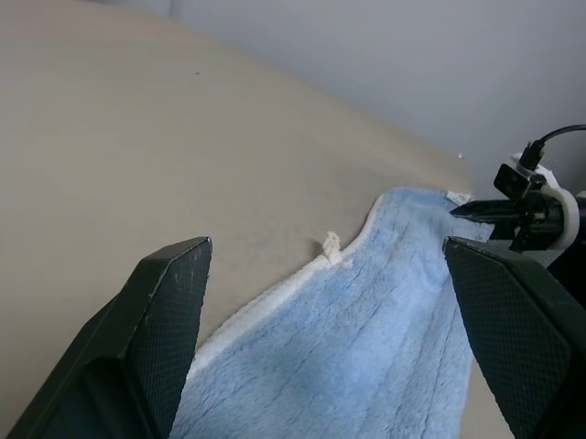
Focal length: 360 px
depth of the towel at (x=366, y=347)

Depth: 7.5 in.

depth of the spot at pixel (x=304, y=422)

Depth: 5.7 in.

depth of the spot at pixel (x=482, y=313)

Depth: 3.3 in.

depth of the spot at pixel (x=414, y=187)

Depth: 18.1 in.

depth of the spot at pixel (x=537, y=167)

Depth: 14.3 in.

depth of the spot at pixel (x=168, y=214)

Depth: 9.1 in.

